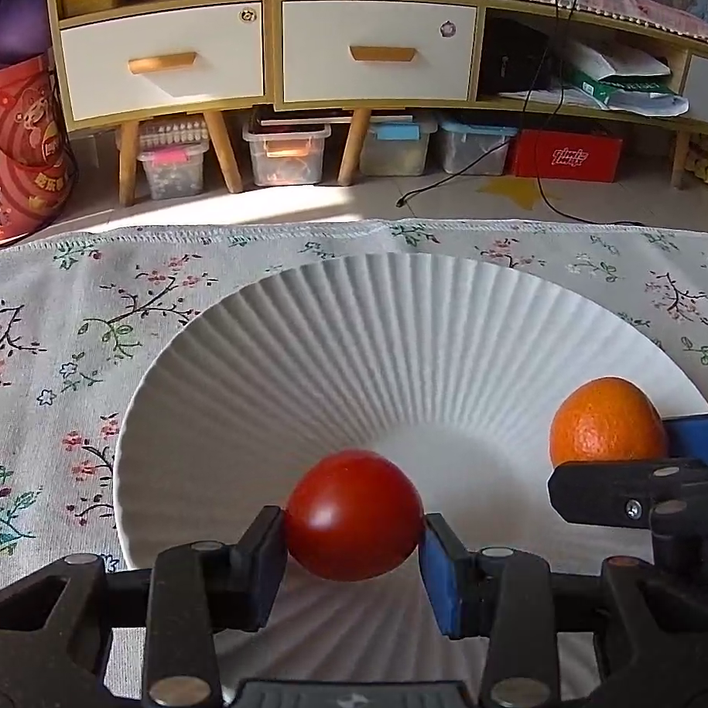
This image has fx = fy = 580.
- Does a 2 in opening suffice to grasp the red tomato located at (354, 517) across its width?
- Yes
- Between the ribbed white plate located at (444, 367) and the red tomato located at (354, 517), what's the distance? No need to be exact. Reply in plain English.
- Just about 5 in.
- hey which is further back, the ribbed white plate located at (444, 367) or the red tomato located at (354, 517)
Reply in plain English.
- I think the ribbed white plate.
